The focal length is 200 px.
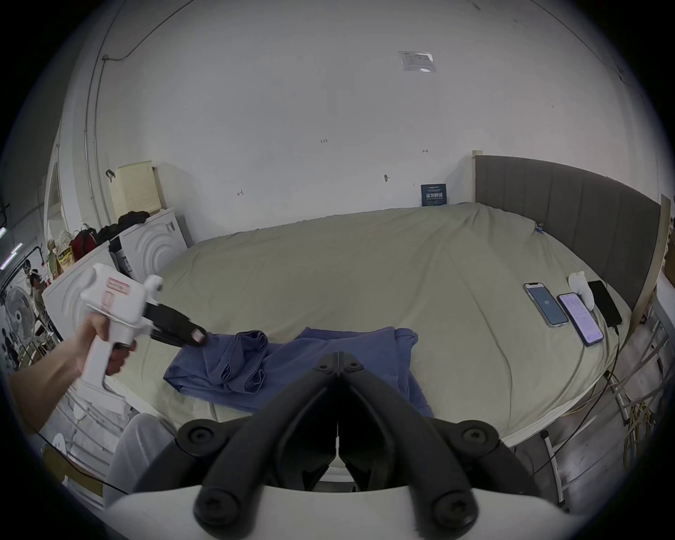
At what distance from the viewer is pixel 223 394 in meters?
0.245

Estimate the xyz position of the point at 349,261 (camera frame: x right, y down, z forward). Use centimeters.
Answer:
(3.5, -2.8, 61.4)

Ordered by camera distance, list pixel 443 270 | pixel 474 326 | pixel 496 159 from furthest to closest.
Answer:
pixel 496 159
pixel 443 270
pixel 474 326

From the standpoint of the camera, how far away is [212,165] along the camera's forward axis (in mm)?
1146

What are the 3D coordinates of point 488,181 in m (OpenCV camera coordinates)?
(0.849, -0.497, 0.843)

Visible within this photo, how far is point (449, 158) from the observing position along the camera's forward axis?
1.026 m

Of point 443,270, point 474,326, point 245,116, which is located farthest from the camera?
point 245,116

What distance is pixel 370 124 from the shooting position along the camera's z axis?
989 mm

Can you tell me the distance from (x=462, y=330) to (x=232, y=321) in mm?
511

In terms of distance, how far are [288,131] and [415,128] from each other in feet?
2.601

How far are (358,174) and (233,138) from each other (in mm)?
901

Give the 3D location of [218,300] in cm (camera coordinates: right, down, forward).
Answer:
(-36.4, 9.3, 53.7)

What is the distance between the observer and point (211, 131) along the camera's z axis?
1.017m

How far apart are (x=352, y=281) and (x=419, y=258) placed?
214 millimetres

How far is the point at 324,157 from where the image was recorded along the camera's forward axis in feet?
3.648

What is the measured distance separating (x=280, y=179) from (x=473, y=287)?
1.236 metres

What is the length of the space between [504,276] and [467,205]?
74.4 centimetres

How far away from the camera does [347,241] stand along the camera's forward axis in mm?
755

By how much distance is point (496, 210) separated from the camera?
762mm

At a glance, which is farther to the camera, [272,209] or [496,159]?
[272,209]

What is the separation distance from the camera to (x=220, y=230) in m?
1.402

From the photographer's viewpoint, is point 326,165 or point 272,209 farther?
point 272,209

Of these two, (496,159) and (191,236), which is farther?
(191,236)
